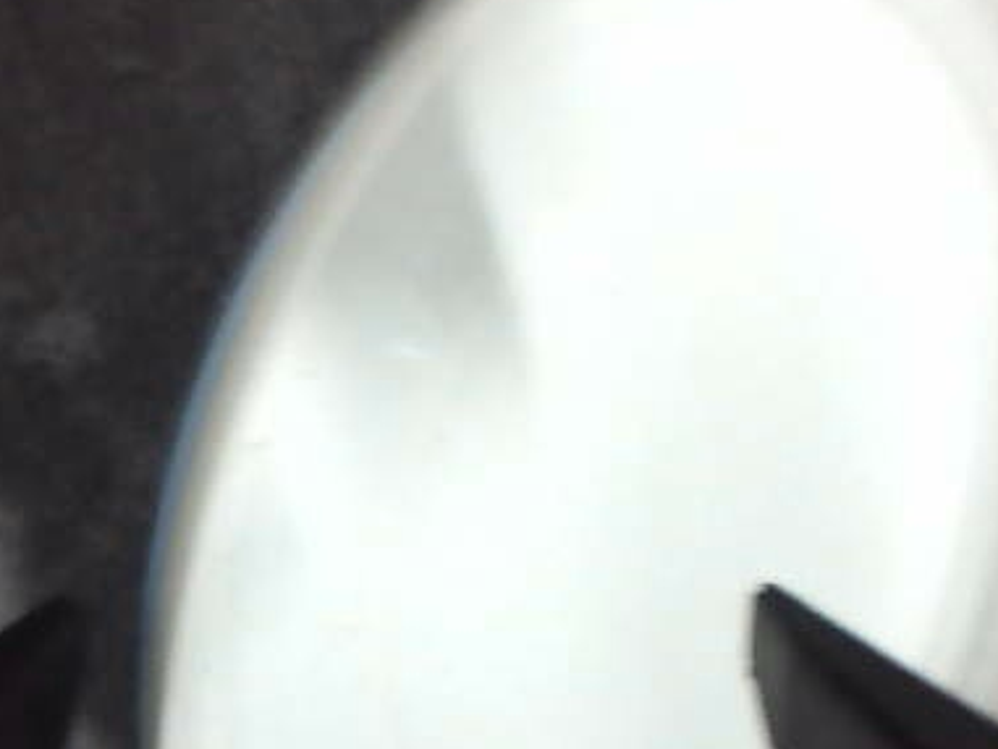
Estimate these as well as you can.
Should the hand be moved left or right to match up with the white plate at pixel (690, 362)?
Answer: For the white plate at pixel (690, 362), it's right.
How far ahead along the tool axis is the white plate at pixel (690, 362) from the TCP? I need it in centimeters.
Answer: The white plate at pixel (690, 362): 6.6 cm.
